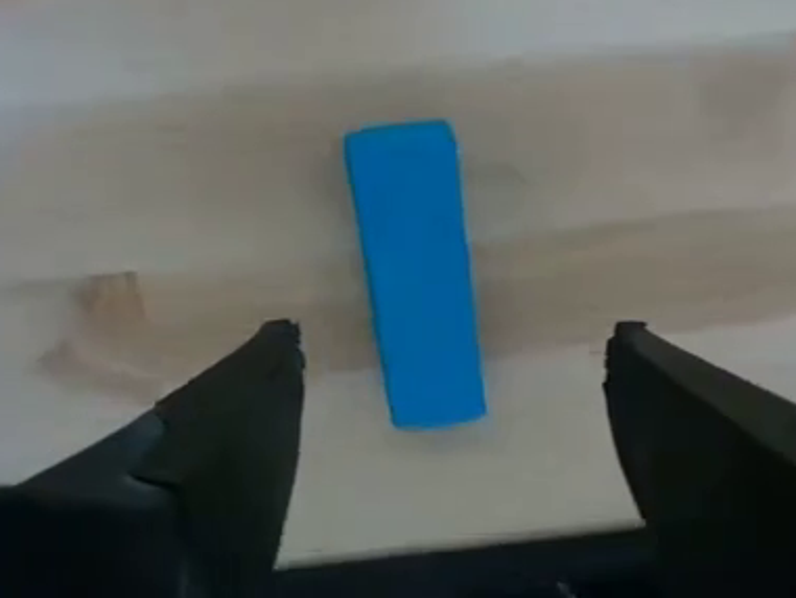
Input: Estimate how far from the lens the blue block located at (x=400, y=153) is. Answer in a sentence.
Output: The blue block has a depth from the camera of 6.1 in.
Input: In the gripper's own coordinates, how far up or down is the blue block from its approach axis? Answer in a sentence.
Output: The up/down offset of the blue block from the tool axis, in the tool frame, is 0.8 in up.
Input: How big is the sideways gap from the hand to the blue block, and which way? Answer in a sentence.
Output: In the left-right direction, the blue block is displaced from the claw by 0.4 in left.
